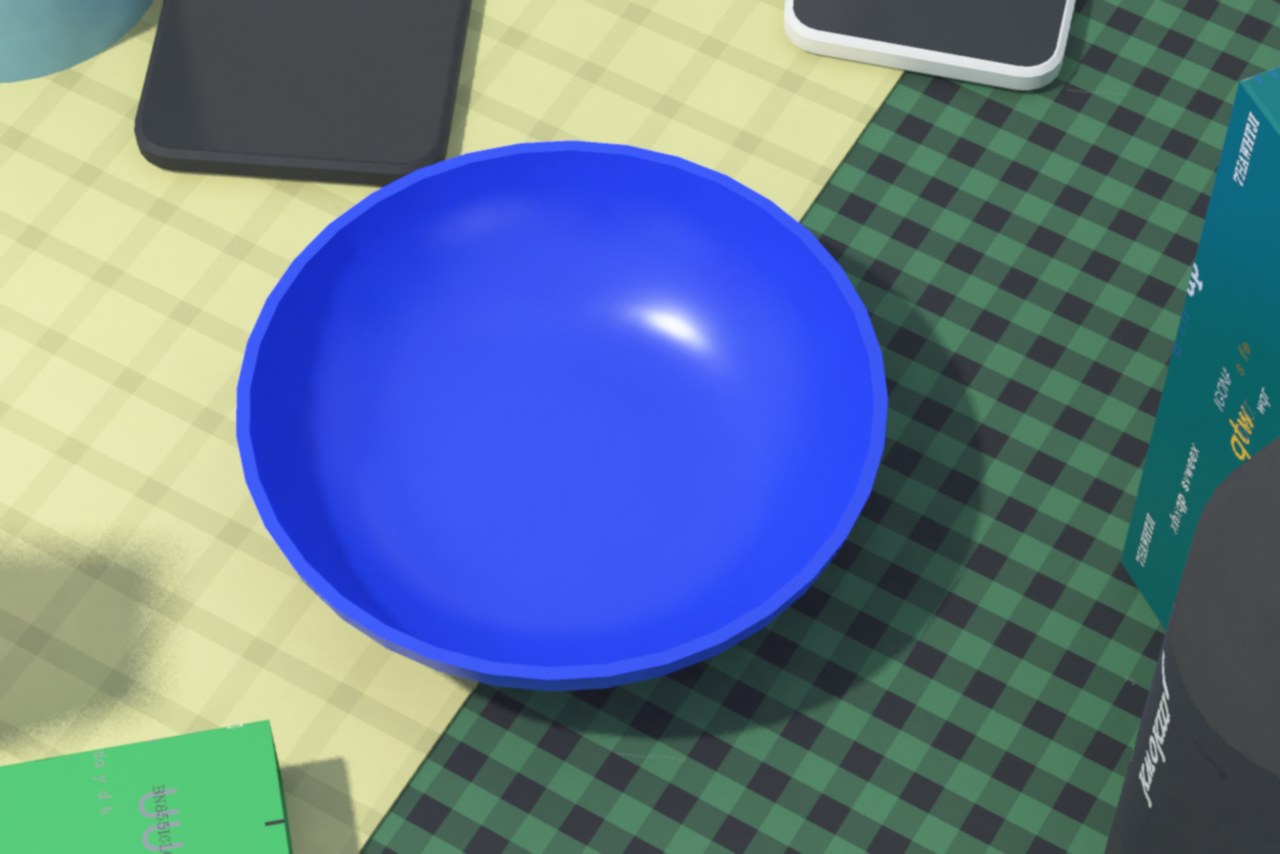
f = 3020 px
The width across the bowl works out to 0.142 m.
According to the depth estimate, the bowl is 0.702 m from the camera.
